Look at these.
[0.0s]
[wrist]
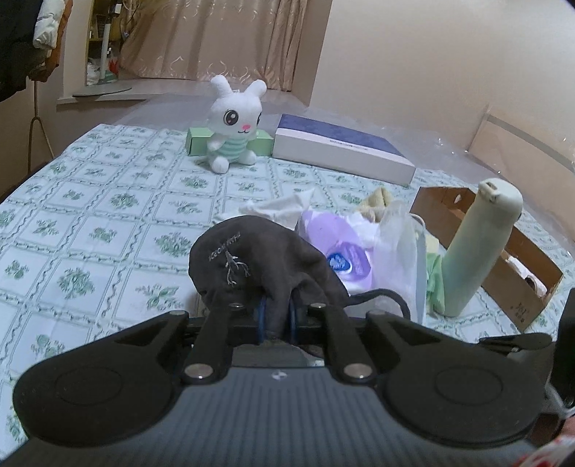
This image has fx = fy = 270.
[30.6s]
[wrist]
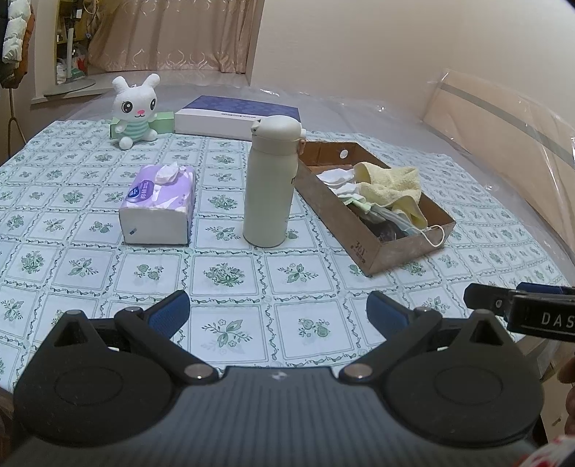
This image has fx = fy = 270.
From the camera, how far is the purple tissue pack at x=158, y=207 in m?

0.317 m

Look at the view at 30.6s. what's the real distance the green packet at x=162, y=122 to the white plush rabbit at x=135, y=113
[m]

0.120 m

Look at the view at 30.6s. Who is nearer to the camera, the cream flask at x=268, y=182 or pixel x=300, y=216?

The cream flask at x=268, y=182

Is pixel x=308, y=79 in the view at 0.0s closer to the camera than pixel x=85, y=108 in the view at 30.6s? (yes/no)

No

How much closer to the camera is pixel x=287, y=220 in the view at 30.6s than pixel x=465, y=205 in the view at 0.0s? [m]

0.179 m

